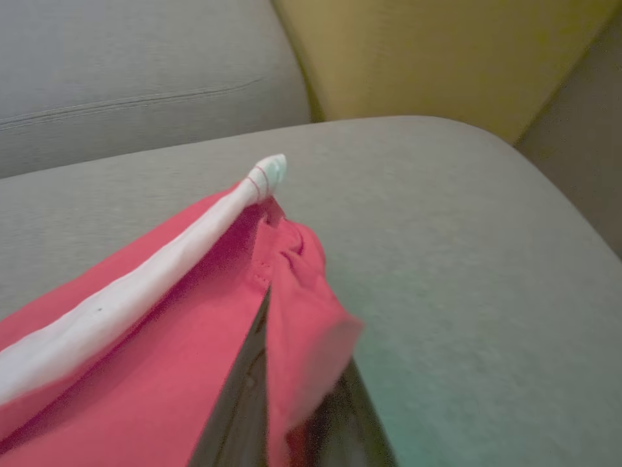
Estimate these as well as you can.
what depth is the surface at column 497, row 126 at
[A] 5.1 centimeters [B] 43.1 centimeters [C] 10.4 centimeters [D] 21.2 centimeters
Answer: B
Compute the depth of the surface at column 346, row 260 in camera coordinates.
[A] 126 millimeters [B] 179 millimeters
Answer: B
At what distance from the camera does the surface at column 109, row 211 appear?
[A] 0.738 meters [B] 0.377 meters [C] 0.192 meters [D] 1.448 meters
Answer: C
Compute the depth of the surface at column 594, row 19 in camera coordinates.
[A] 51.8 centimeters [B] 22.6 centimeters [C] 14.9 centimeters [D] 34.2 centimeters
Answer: D
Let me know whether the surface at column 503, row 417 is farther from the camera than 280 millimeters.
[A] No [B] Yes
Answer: A
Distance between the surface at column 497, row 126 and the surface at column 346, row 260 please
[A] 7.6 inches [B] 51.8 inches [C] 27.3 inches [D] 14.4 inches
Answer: D
